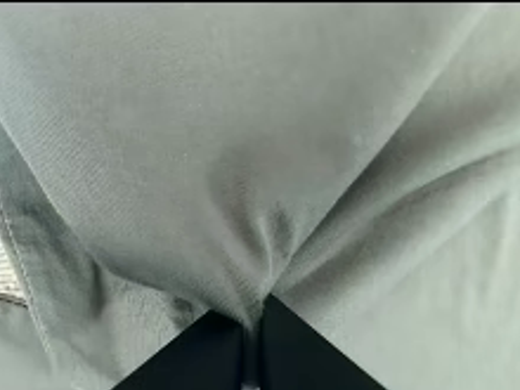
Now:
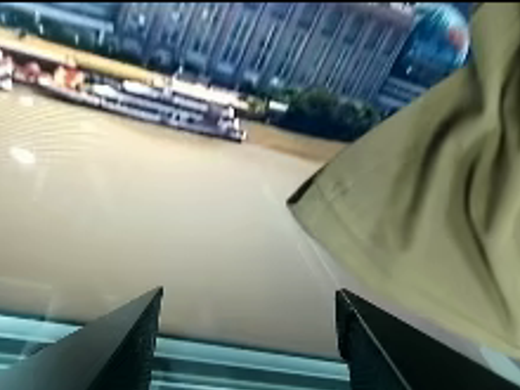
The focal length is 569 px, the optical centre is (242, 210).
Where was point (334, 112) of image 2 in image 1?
out of view
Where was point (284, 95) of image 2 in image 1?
out of view
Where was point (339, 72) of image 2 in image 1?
out of view
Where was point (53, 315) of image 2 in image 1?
out of view
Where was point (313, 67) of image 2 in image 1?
out of view
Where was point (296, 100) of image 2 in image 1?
out of view
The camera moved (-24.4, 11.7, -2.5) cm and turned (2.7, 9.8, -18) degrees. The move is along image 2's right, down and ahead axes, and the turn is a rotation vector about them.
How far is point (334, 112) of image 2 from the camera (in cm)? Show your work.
Same point in image 1: out of view, so can't triangulate
Depth by eye ≈ 27.4 cm
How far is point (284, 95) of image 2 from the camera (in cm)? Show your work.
Same point in image 1: out of view, so can't triangulate
Depth by eye ≈ 26.3 cm
